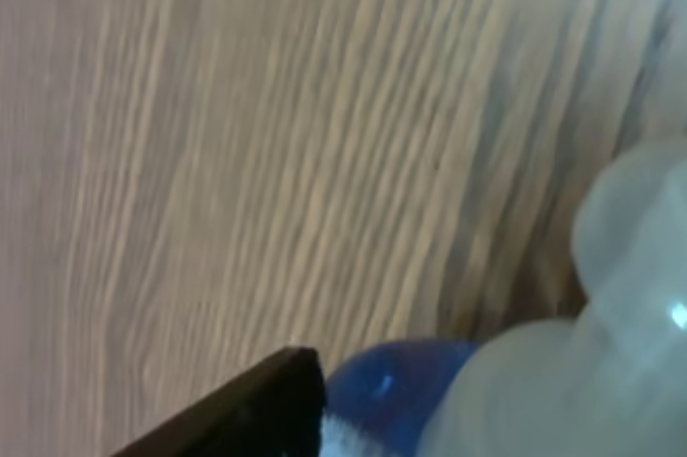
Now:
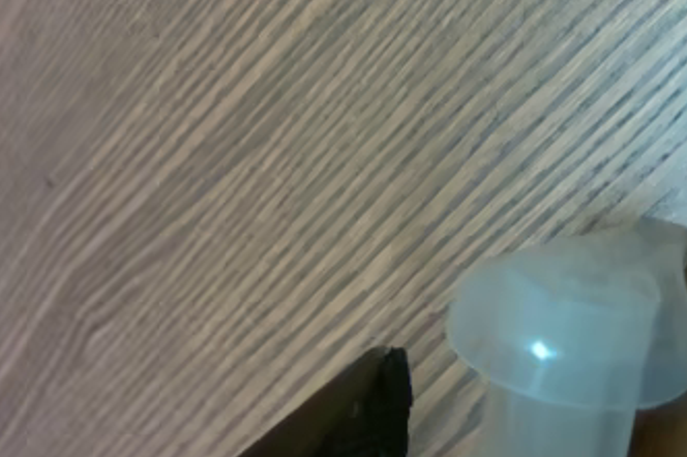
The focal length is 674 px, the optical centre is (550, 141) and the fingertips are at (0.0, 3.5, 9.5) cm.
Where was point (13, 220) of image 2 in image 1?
[46, 304]
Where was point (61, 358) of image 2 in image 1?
[131, 402]
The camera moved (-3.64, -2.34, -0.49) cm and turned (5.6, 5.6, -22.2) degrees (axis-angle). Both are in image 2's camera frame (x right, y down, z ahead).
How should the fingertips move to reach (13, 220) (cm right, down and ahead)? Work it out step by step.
In image 1: (46, 304)
Lens distortion: small
Corrected for the turn = (46, 304) rotated by (-5.6, -5.6, 22.2) degrees = (-114, 151)
Shift in x = -114 - 13 = -127 px
Pixels from centre = -114 - 550 = -664 px
Depth = (focal length * move right - pixels from centre * move ahead) / shift = (674 * (-3.64) - (-664) * (-0.49)) / (-127) = (-2453.36 - 325.36) / (-127) = -2778.72 / (-127) = 21.9 cm
Right of the camera: about -17.7 cm
Down from the camera: about 2.6 cm
Offset = (right, down, depth) - fingertips = (-17.7, 2.6, 21.9) - (0.0, 3.5, 9.5) = (-17.7, -0.9, 12.4) cm
Between the fingers? no
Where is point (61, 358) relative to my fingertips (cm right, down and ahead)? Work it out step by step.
In image 1: (131, 402)
Lens distortion: small
Corrected for the turn = (131, 402) rotated by (-5.6, -5.6, 22.2) degrees = (-73, 288)
Shift in x = -73 - 61 = -134 px
Pixels from centre = -73 - 550 = -623 px
Depth = (focal length * move right - pixels from centre * move ahead) / shift = (674 * (-3.64) - (-623) * (-0.49)) / (-134) = (-2453.36 - 305.27) / (-134) = -2758.63 / (-134) = 20.6 cm
Right of the camera: about -15.2 cm
Down from the camera: about 6.7 cm
Offset = (right, down, depth) - fingertips = (-15.2, 6.7, 20.6) - (0.0, 3.5, 9.5) = (-15.2, 3.2, 11.1) cm
Between the fingers? no
